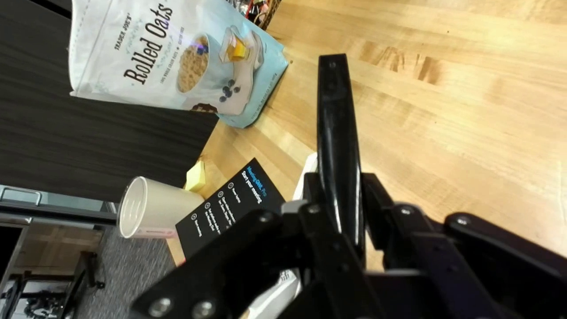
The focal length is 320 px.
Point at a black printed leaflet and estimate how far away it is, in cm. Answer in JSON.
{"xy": [234, 204], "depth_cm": 48.9}
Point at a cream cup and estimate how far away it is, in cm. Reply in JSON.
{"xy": [166, 210], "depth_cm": 52.2}
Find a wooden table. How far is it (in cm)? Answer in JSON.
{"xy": [465, 132], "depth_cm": 30.4}
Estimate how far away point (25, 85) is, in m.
0.637
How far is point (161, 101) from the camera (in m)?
0.450
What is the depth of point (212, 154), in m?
0.622
